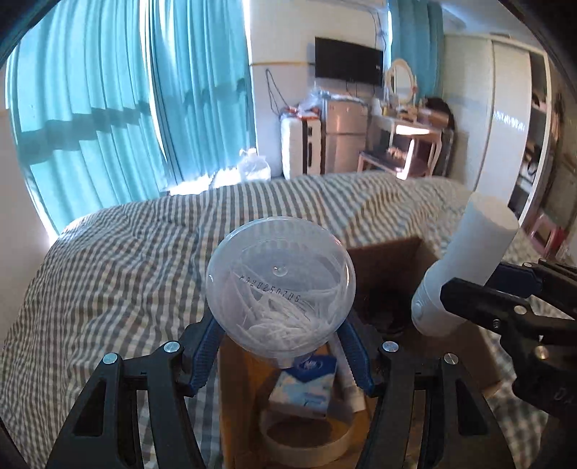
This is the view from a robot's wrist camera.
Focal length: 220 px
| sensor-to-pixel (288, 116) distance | 161.2 cm |
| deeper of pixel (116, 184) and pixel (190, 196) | pixel (116, 184) |
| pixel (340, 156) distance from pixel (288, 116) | 58.3 cm |
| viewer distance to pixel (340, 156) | 181.5 cm |
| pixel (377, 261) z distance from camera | 22.1 cm |
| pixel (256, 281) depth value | 7.8 cm |
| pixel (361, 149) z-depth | 180.0 cm |
